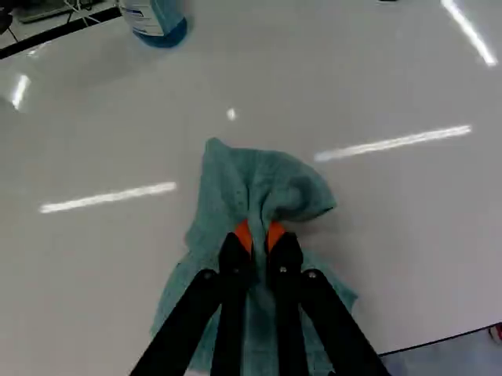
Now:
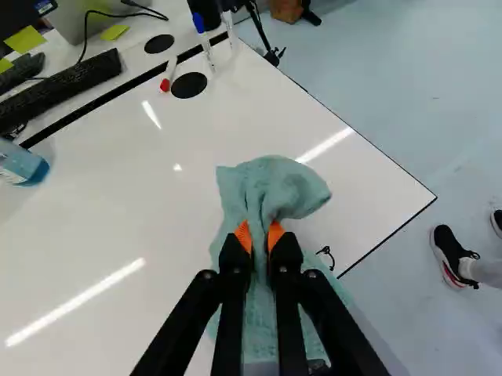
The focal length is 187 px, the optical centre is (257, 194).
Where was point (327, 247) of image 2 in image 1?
out of view
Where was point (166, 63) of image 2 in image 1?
out of view
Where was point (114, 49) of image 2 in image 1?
out of view
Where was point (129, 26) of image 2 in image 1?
out of view
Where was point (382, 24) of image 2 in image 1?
out of view
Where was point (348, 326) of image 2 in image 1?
on the gripper
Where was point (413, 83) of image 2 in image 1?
out of view
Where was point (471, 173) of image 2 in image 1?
out of view
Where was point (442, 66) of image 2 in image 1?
out of view
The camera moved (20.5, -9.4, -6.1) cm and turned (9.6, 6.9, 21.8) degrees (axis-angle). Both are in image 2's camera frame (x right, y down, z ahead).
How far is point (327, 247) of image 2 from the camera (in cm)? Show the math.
In image 1: out of view, so can't triangulate
Depth by eye ~ 26.8 cm
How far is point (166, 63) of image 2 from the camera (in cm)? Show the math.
In image 1: out of view, so can't triangulate
Depth by eye ~ 49.6 cm
